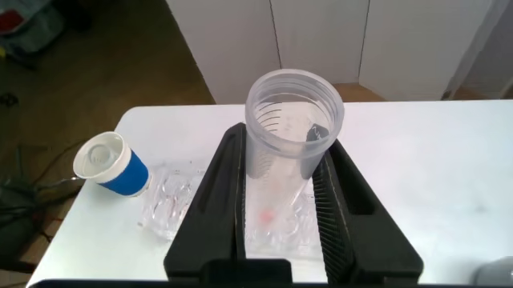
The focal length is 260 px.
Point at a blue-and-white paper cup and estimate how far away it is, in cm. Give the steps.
Pixel: (107, 163)
Endpoints: (104, 187), (124, 141)
Size in the image = √((124 - 104)² + (187 - 141)²) = 50 px
Physical size ≈ 7.0 cm
Depth = focal length · physical size / size in the image = 260 · 7.0 / 50 = 36.4 cm
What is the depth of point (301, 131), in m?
0.12
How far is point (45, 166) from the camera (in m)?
1.66
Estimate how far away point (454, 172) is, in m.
0.33
